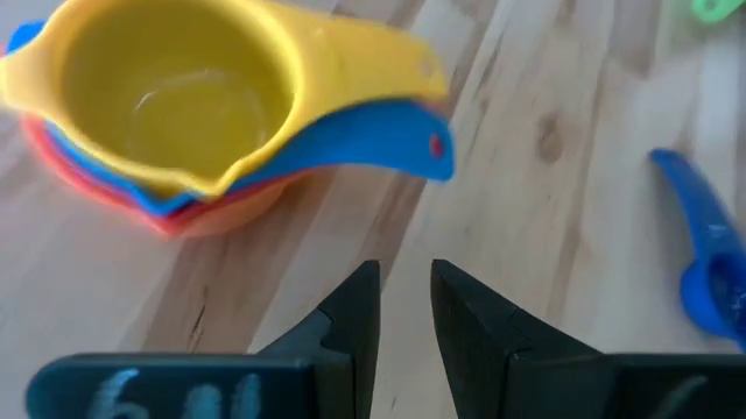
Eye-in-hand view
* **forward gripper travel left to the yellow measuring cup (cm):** 5.2
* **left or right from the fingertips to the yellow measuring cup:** left
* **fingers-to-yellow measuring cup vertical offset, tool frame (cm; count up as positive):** 5.2
